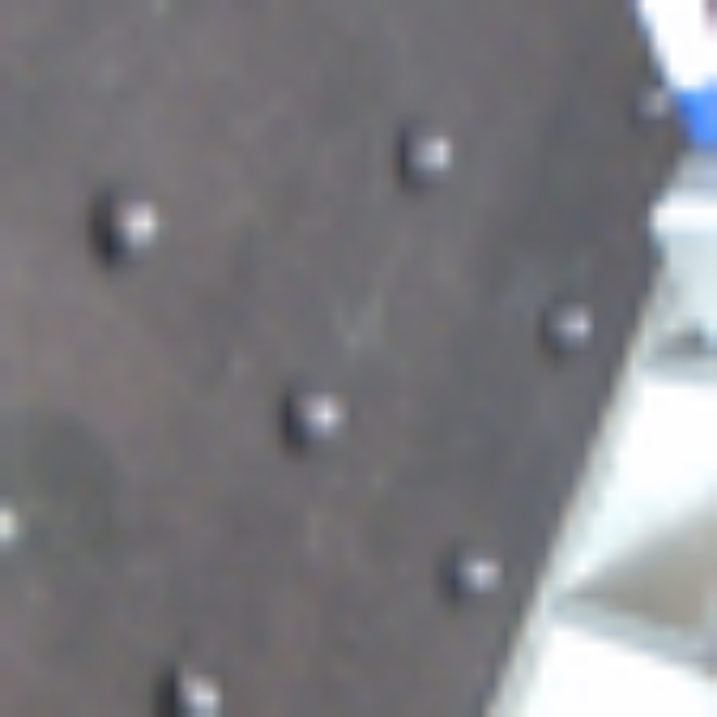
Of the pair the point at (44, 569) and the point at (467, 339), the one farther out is the point at (467, 339).
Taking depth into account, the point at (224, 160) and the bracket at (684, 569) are 6 cm apart.
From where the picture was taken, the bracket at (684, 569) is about 16 cm away.
